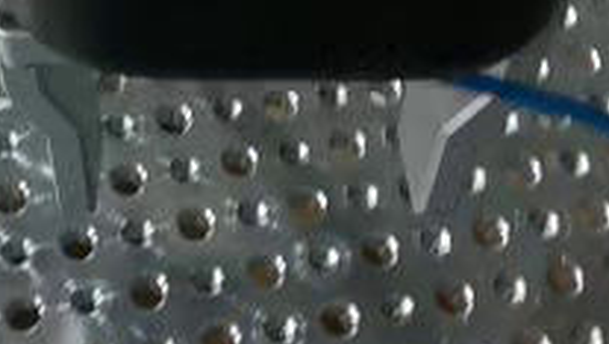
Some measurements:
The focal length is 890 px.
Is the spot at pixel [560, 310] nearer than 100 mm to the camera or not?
nope
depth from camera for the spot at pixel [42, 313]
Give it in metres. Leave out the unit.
0.198
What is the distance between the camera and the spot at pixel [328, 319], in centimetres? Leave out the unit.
21.2
